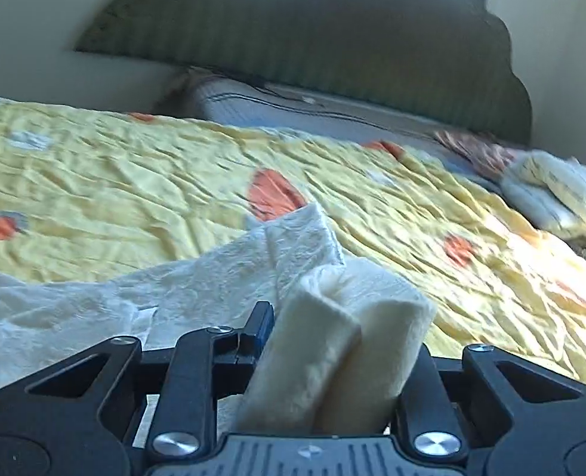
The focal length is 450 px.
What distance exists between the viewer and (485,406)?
76 millimetres

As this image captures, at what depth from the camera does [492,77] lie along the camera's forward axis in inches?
71.29

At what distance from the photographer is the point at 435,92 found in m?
1.75

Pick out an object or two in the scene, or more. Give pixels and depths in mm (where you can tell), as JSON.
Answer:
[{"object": "dark green headboard", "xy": [344, 20], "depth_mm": 1455}, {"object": "cream-white pants", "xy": [87, 306]}, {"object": "yellow bedspread", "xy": [75, 181], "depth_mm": 465}]

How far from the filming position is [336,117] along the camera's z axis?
1299 mm

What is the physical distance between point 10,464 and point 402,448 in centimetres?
6.2

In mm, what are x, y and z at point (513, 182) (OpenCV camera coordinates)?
(566, -137, 1042)

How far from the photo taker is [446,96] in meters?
1.78

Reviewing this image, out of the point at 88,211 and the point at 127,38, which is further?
the point at 127,38

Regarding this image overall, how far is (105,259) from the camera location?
0.37m

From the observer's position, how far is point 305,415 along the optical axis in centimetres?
7.7

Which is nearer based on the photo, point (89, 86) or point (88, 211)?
point (88, 211)

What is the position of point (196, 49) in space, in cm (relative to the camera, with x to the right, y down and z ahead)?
(-32.0, -61.2, 134.9)

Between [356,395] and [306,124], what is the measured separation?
1093mm

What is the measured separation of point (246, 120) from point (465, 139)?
0.88m

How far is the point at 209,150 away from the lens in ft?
2.23

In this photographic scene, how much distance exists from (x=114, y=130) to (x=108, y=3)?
85.5cm

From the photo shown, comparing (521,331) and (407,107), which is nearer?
(521,331)
